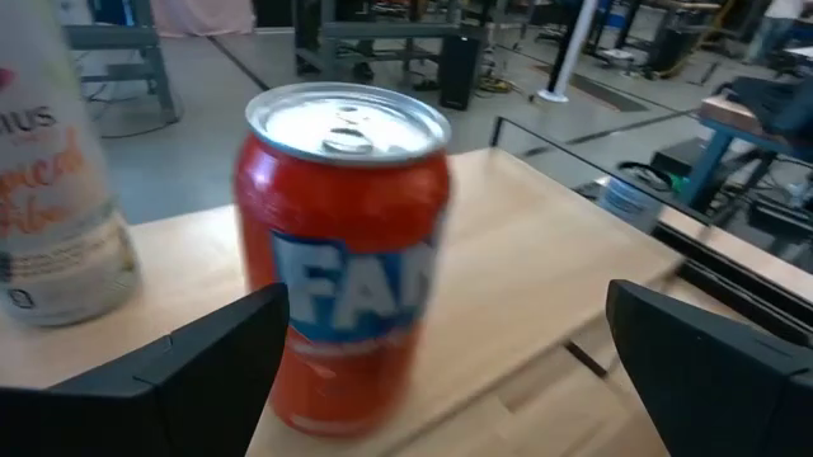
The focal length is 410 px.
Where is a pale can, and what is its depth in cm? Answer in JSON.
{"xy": [57, 191], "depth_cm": 16.2}
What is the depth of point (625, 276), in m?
0.274
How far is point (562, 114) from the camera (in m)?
3.635
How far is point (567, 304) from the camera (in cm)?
24.7
